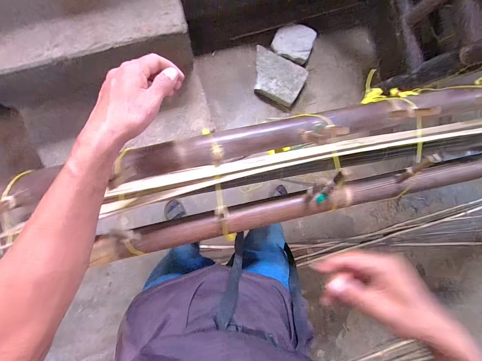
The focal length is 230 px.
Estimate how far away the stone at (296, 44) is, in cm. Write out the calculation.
Endpoints: (275, 33), (312, 50)
True size ≈ 20.1 cm
Size in pixels = √((312 - 275)² + (50 - 33)²) = 41 px
Depth = focal length × true size / size in pixels = 230 × 20.1 / 41 = 112.8 cm
